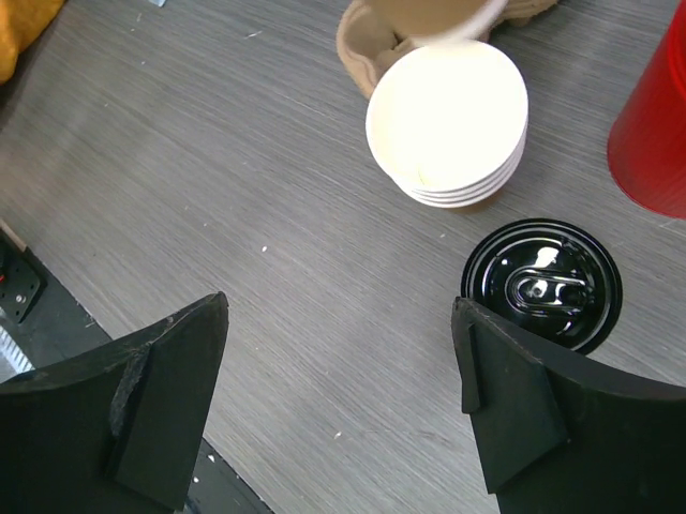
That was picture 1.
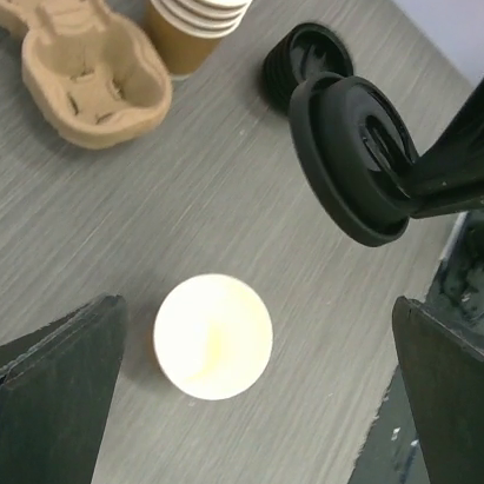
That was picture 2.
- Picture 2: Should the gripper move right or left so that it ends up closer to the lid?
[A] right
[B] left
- A
